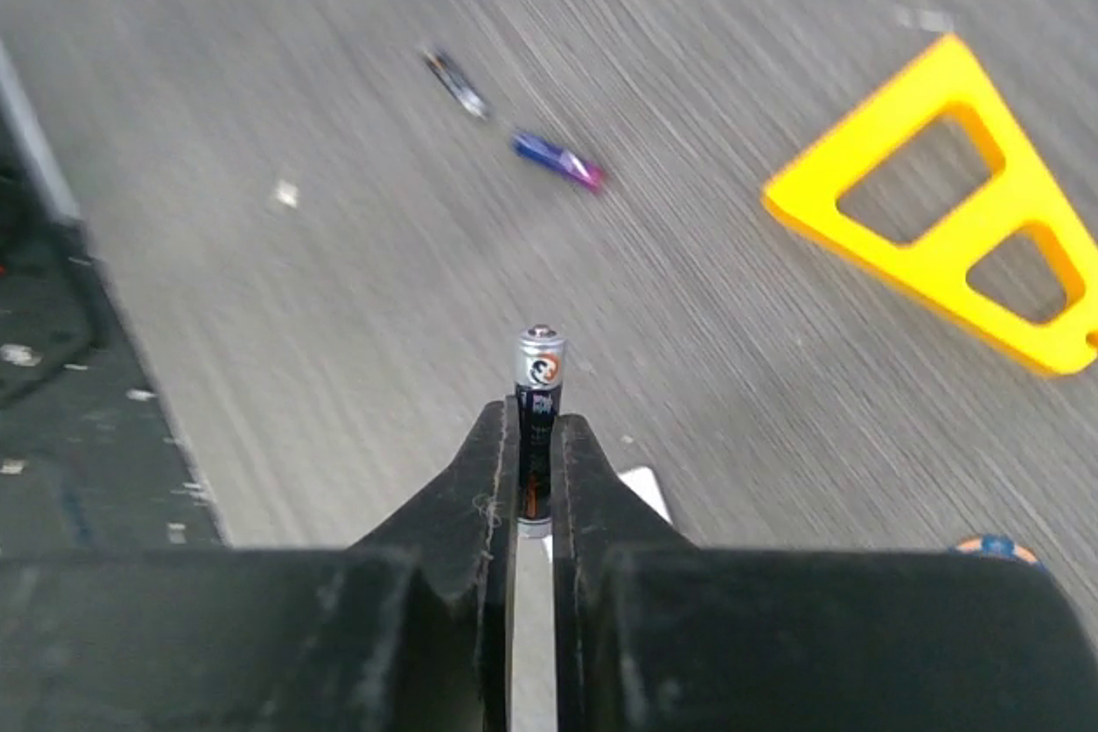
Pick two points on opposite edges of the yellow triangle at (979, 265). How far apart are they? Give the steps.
Physical size ≈ 12.4 cm
Edge pixels: (853, 111), (1068, 374)
Size in pixels = √((1068 - 853)² + (374 - 111)²) = 340 px
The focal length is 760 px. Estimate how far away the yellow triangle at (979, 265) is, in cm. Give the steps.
Distance from the camera = focal length · physical size / size in pixels = 760 · 12.4 / 340 = 27.7 cm
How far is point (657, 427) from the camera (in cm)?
30.4
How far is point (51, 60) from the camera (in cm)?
40.0
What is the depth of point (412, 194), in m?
0.344
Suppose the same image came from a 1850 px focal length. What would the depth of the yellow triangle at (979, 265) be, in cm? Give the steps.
Distance from the camera = focal length · physical size / size in pixels = 1850 · 12.4 / 340 = 67.5 cm
